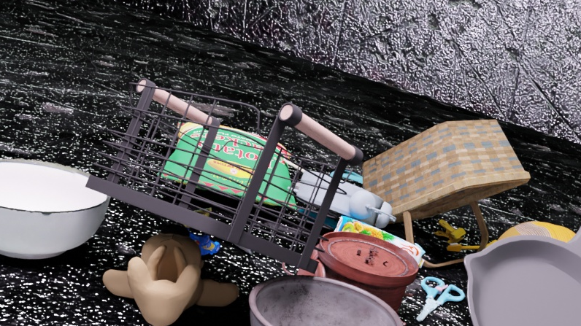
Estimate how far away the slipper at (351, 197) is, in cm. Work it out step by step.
Edge pixels: (299, 178), (397, 211)
True size across the view: about 18.2 cm
Size in pixels = sqrt((397 - 299)^2 + (211 - 178)^2) = 103 px
Focal length: about 670 px
Depth = focal length * true size / size in pixels = 670 * 18.2 / 103 = 118.4 cm
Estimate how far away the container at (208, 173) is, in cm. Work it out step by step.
Edge pixels: (119, 133), (332, 218)
True size across the view: about 23.4 cm
Size in pixels = sqrt((332 - 119)^2 + (218 - 133)^2) = 229 px
Depth = focal length * true size / size in pixels = 670 * 23.4 / 229 = 68.5 cm
